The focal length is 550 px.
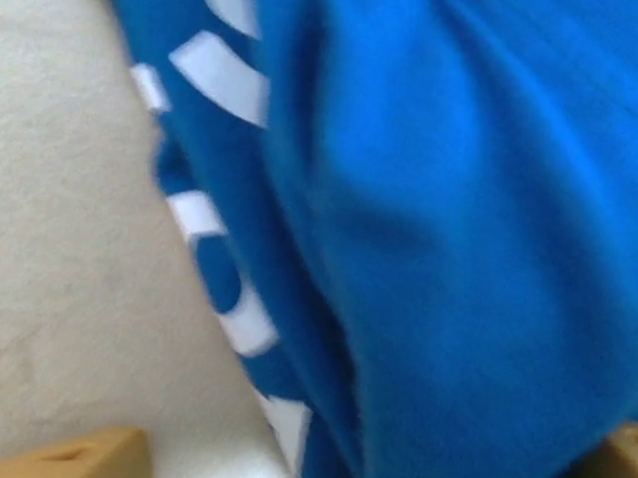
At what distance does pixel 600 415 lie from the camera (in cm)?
7.7

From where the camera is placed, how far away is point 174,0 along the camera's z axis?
0.091 metres

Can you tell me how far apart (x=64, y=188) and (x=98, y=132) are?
11 mm

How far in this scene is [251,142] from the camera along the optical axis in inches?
3.57

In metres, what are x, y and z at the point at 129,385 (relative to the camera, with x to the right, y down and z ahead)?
(-0.032, 0.025, 0.095)

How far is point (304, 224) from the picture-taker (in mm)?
82

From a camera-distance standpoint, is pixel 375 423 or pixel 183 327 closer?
pixel 375 423

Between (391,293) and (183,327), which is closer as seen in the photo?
(391,293)

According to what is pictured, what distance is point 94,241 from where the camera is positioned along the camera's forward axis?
0.092 metres

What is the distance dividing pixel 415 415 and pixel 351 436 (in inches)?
0.61

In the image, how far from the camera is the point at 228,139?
0.090 m

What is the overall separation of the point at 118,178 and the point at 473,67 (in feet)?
0.195

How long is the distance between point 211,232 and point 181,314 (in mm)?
16

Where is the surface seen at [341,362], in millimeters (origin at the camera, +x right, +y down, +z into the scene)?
(4, 20, 88)

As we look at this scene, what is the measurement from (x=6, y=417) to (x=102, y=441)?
1.6cm

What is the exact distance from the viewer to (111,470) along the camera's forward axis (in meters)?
0.083

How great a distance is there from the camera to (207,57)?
91mm

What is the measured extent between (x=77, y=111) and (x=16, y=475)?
0.178ft

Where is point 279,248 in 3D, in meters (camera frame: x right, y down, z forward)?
(-0.006, 0.001, 0.089)

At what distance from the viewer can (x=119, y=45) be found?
9.1 cm
